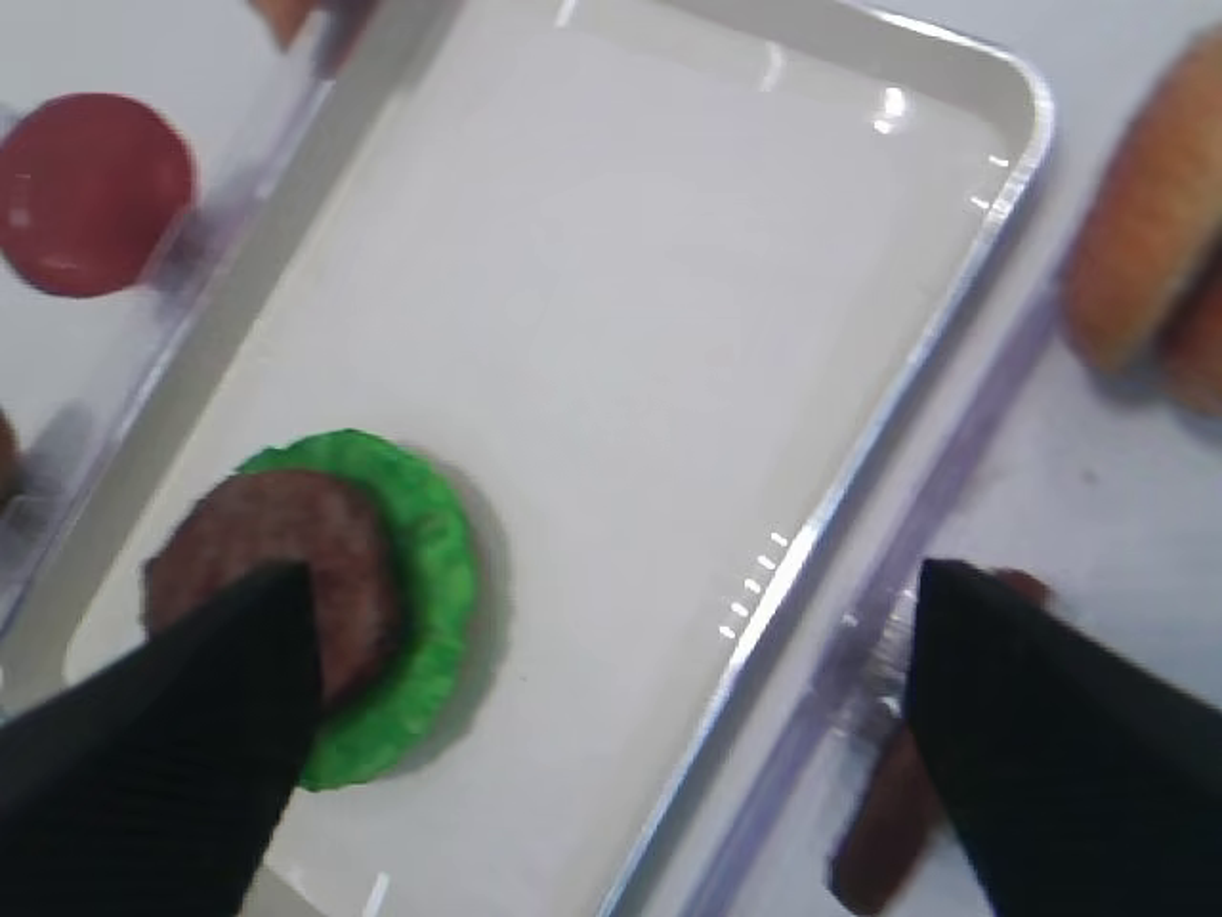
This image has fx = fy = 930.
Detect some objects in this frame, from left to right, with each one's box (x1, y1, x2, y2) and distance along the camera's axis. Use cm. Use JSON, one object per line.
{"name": "brown bread bun", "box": [0, 411, 19, 508], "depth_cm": 38.6}
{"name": "white tray", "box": [0, 0, 363, 636], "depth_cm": 40.8}
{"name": "white tray", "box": [65, 0, 1050, 917], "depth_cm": 32.9}
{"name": "brown burger patty", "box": [143, 470, 403, 713], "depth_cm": 31.3}
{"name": "dark red sausage", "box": [829, 569, 1052, 917], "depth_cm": 19.6}
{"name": "brown bread bun", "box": [1064, 27, 1222, 371], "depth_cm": 20.1}

